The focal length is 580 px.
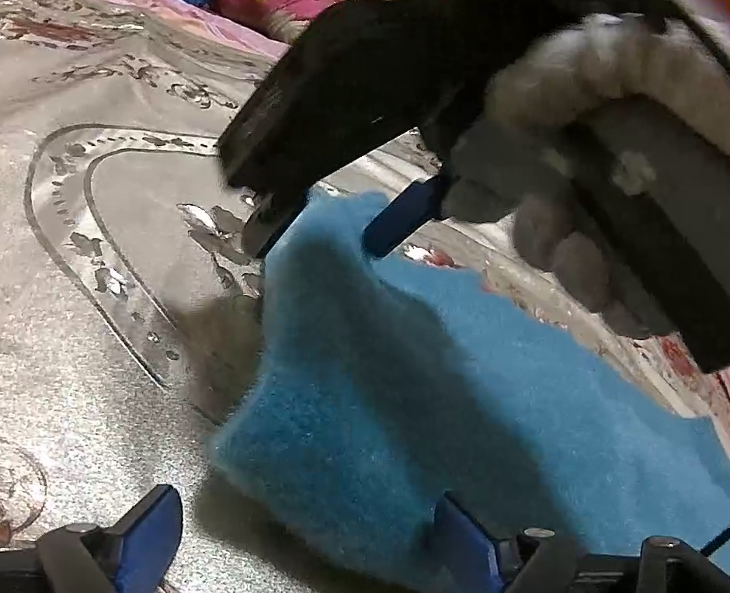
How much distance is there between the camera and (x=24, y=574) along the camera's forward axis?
7.7 cm

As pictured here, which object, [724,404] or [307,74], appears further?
[724,404]

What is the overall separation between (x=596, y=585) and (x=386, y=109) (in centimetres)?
13.8

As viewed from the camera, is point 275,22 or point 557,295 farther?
point 275,22

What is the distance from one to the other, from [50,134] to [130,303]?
14.3 centimetres

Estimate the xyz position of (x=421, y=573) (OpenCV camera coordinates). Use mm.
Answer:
(18, 80, 154)

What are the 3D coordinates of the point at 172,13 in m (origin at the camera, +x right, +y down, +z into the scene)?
(-0.266, -0.419, 0.738)

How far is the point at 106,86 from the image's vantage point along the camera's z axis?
14.58 inches

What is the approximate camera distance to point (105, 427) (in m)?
0.159

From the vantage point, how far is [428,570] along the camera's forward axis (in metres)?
0.155

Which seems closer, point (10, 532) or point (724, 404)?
point (10, 532)

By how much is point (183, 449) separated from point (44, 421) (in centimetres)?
4.5

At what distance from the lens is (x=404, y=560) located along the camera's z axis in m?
0.154

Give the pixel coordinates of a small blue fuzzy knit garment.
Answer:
(459, 386)

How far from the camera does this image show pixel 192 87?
0.471 metres

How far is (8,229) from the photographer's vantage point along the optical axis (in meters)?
0.205

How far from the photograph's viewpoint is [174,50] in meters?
0.569

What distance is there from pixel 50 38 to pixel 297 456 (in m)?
0.493
